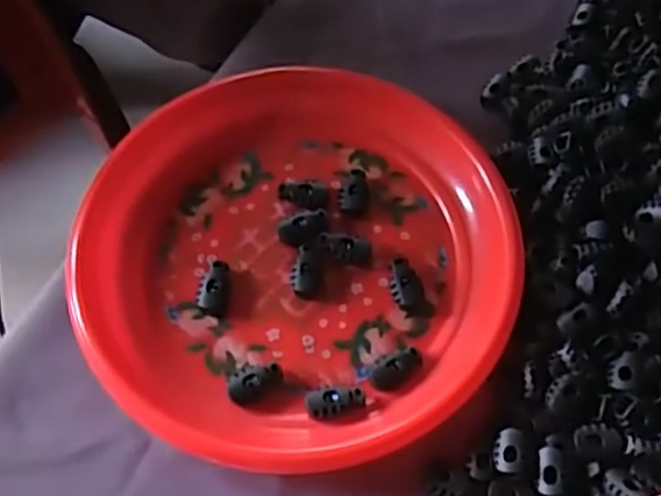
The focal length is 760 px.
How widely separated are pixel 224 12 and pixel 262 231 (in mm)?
222

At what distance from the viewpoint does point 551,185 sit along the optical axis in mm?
409

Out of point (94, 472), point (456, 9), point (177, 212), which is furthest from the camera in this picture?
point (456, 9)

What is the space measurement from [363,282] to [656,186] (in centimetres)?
16.7

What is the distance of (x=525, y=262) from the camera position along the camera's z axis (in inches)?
16.03

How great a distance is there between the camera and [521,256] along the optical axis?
0.40m

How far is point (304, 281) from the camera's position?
1.346 feet

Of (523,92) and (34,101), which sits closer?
(523,92)

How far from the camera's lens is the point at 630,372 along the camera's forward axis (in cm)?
36.6

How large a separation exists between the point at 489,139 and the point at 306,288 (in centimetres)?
14.9

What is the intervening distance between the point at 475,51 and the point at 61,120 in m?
0.46

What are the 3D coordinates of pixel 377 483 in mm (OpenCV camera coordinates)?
(23, 113, 364)

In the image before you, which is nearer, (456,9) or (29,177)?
(456,9)

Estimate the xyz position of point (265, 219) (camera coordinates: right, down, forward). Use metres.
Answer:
(-0.037, -0.016, 0.432)

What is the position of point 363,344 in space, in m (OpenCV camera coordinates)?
(0.017, 0.050, 0.396)

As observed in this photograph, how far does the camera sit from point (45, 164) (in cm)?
78.9

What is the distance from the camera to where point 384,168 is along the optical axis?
448 mm

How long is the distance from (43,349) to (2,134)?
416 mm

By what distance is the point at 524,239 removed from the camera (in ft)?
1.34

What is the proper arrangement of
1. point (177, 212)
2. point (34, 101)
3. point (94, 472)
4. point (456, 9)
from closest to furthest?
point (94, 472), point (177, 212), point (456, 9), point (34, 101)

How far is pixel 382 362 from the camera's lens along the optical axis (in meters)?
0.38

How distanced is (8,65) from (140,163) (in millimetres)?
327
